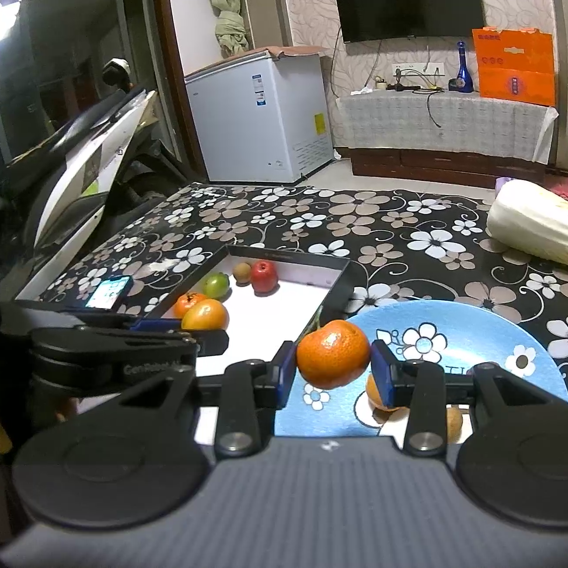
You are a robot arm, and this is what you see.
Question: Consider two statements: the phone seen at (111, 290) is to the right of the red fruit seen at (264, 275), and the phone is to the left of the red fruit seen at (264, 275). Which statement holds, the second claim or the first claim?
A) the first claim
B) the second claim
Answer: B) the second claim

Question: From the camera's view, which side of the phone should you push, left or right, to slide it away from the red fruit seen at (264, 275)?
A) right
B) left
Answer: A) right

